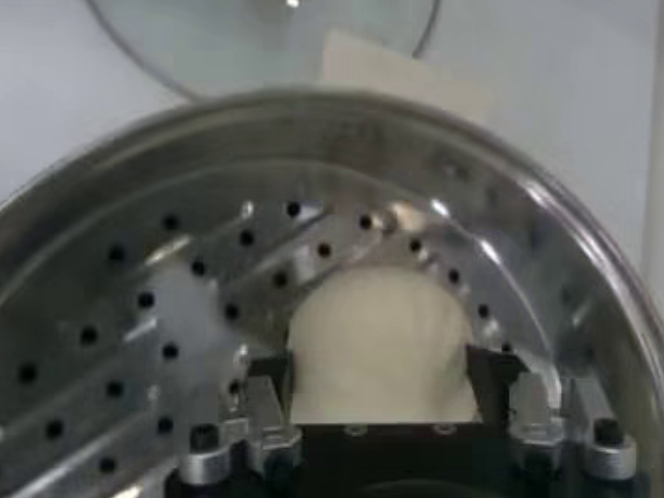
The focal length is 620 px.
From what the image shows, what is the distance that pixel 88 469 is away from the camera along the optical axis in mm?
240

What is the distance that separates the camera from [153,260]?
10.16 inches

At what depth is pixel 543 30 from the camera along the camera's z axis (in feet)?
1.693

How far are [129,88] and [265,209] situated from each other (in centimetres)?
19.5

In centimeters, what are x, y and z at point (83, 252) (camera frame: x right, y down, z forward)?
(-9.8, 0.1, 24.7)

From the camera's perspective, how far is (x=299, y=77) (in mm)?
448

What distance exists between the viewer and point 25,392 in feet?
0.774

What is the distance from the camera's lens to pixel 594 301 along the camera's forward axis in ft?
0.850

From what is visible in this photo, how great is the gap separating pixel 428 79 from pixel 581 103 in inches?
13.12

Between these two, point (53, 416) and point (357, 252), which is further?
point (357, 252)

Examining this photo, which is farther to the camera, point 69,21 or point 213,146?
point 69,21

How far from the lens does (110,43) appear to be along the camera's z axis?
0.413 m

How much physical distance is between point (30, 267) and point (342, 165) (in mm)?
134

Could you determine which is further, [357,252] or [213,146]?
[357,252]

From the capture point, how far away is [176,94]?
42.1 cm

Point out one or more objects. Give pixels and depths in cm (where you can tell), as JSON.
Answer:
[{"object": "bun", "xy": [381, 347]}, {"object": "perforated tray", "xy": [131, 357], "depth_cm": 25.0}]

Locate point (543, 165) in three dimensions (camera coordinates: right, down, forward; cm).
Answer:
(17.5, -6.9, 49.9)

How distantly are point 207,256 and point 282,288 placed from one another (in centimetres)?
3.5
